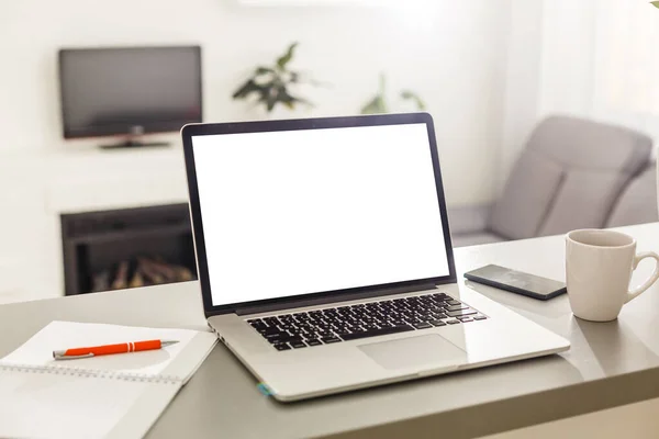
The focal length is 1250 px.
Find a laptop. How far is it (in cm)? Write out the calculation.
Location: (336, 255)
Edges: (185, 143), (494, 363)
Size in the image = √((494 - 185)² + (363 - 143)²) = 379 px
Real size ≈ 46.1 cm
Distance = focal length × real size / size in the image = 1250 × 46.1 / 379 = 152.0 cm
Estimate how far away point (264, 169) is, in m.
1.53
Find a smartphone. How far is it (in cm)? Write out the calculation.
Location: (517, 282)
Edges: (465, 273), (566, 291)
Size in the image = √((566 - 465)² + (291 - 273)²) = 103 px
Real size ≈ 13.2 cm
Distance = focal length × real size / size in the image = 1250 × 13.2 / 103 = 160.2 cm
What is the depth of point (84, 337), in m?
1.44
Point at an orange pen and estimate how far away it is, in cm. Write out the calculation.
Location: (110, 349)
Edges: (53, 356), (177, 341)
Size in the image = √((177 - 53)² + (356 - 341)²) = 125 px
Real size ≈ 13.9 cm
Distance = focal length × real size / size in the image = 1250 × 13.9 / 125 = 139.0 cm
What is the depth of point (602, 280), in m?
1.47
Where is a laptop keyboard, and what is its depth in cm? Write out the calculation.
Location: (364, 322)
Edges: (254, 328), (487, 317)
Size in the image = √((487 - 254)² + (328 - 317)²) = 233 px
Real size ≈ 27.3 cm
Distance = focal length × real size / size in the image = 1250 × 27.3 / 233 = 146.5 cm
